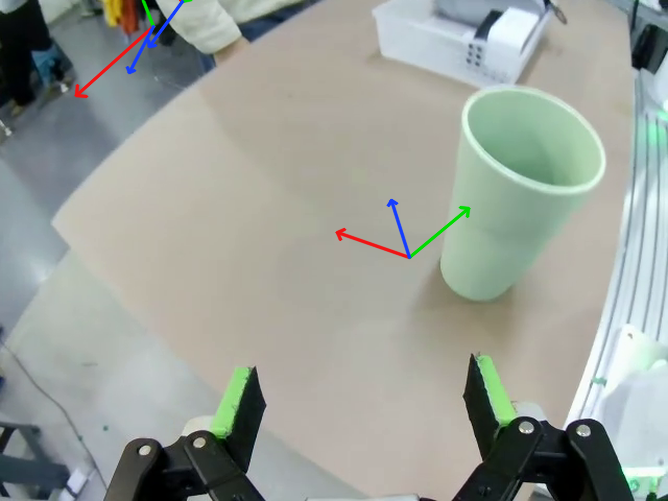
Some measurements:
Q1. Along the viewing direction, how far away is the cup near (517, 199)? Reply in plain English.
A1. Maybe 176 millimeters.

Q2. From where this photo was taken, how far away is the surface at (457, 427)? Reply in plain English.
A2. About 257 millimeters.

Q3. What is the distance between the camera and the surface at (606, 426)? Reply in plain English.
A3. It's 317 millimeters away.

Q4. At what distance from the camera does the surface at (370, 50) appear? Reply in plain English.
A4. Somewhere near 509 millimeters.

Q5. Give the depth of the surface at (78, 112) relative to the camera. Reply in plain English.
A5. Estimated at 2081 millimeters.

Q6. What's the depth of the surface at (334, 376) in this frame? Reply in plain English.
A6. Estimated at 288 millimeters.

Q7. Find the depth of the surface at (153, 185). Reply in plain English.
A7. Its depth is about 413 millimeters.

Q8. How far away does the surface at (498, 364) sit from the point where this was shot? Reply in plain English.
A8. Approximately 276 millimeters.

